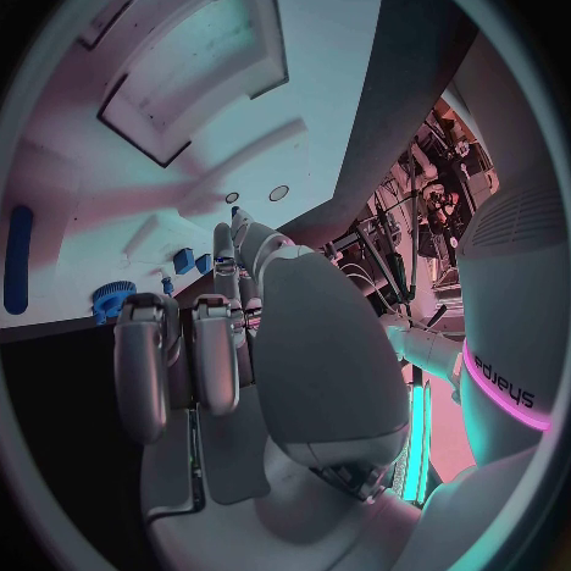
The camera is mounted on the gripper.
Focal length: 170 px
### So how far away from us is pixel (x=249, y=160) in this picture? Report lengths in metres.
0.104 m

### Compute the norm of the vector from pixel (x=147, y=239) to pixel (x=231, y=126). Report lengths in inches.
4.2 in

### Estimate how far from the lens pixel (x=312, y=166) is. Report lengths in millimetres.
150 mm

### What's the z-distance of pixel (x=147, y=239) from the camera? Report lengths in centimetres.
11.3 cm

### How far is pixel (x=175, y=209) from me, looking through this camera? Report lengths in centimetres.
10.7 cm

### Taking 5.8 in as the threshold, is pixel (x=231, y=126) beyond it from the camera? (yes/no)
no

